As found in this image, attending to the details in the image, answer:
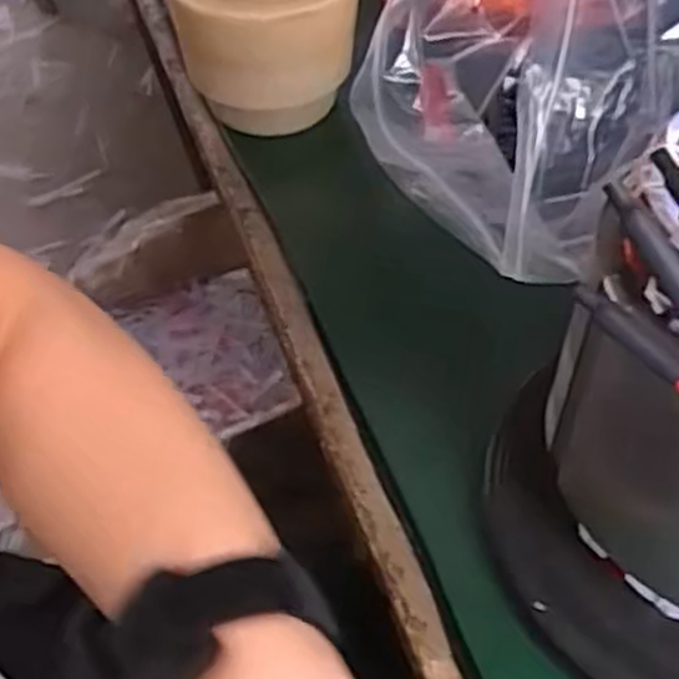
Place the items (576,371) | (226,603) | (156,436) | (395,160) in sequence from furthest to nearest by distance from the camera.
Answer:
(395,160) → (576,371) → (156,436) → (226,603)

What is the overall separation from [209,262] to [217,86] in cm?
75.8

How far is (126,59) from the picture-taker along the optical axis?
6.593 feet

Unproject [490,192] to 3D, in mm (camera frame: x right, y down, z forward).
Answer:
(78, -76, 457)

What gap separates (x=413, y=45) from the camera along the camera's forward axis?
531 mm

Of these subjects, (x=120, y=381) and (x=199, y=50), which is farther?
(x=199, y=50)

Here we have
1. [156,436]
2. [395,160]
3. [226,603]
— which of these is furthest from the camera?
[395,160]

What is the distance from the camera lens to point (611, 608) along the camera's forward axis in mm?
353

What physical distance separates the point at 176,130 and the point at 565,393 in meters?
1.609

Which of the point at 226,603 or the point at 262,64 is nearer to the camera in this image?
the point at 226,603

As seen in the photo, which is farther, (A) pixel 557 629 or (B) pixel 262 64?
(B) pixel 262 64

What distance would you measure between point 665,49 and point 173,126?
149.8 cm

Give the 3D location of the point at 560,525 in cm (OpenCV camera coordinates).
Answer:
(9.2, 7.8, 37.3)

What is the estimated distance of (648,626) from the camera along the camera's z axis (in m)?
0.348

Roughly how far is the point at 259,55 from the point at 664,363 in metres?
0.333

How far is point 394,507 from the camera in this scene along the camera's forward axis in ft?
1.313

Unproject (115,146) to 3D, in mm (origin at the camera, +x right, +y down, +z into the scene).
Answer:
(-471, -406, 1863)

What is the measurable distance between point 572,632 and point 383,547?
0.087 metres

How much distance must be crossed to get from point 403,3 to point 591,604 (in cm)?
34.6

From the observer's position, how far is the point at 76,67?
202.8 centimetres

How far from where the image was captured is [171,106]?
1868 mm

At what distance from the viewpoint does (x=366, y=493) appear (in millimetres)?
407

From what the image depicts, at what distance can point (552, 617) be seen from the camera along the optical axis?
350mm
